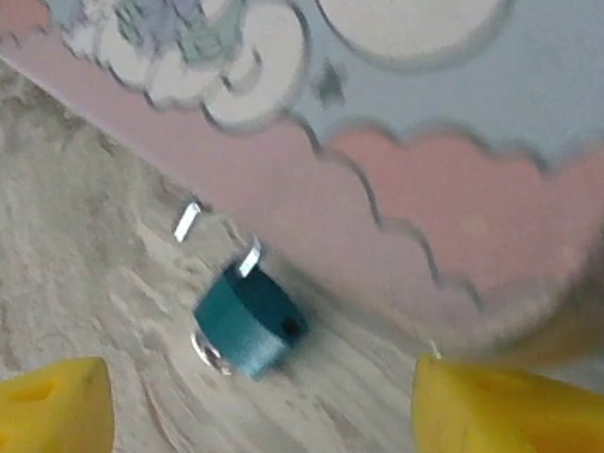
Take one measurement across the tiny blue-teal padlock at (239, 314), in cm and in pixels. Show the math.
Physical span ≈ 2.5 cm
Edges: (214, 281), (278, 363)
Span in the image = √((278 − 214)² + (363 − 281)²) = 104 px
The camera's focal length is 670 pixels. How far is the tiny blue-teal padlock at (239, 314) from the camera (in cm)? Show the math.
Depth = focal length × physical span / span in the image = 670 × 2.5 / 104 = 16.1 cm
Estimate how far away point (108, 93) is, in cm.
12.1
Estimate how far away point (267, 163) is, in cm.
8.6
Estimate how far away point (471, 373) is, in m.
0.08
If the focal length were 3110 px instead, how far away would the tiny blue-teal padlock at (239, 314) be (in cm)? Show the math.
Depth = focal length × physical span / span in the image = 3110 × 2.5 / 104 = 74.8 cm
